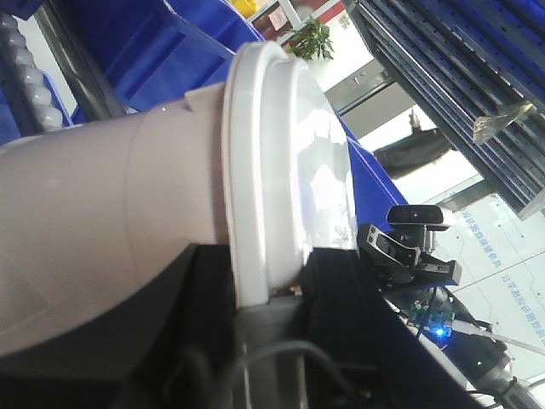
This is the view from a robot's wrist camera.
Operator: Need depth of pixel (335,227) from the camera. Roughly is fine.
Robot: 6 inches.
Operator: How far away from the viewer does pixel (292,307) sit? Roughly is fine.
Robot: 4 inches.
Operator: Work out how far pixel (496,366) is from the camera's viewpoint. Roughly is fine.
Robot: 18 inches.
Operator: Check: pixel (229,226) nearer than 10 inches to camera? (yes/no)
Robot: Yes.
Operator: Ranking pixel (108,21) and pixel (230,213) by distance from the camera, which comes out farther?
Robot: Pixel (108,21).
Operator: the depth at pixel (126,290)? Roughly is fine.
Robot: 5 inches.
